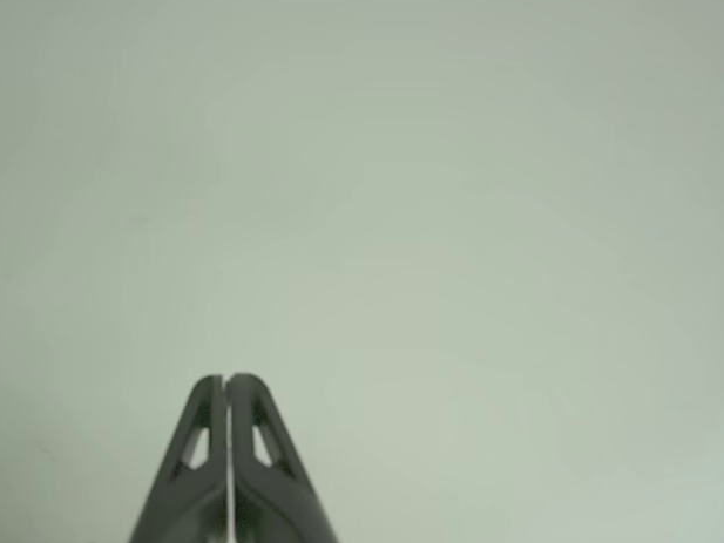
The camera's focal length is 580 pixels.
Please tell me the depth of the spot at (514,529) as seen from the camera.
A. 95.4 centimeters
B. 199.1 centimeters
A
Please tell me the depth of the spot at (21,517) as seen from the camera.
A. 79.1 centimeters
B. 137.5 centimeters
A
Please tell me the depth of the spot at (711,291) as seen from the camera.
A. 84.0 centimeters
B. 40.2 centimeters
A
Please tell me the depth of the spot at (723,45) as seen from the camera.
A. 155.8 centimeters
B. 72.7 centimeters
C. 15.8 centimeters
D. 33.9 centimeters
B
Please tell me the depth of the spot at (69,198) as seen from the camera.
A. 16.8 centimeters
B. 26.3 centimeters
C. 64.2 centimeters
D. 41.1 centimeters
C
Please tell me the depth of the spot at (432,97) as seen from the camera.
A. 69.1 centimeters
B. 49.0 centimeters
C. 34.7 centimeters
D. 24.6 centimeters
A
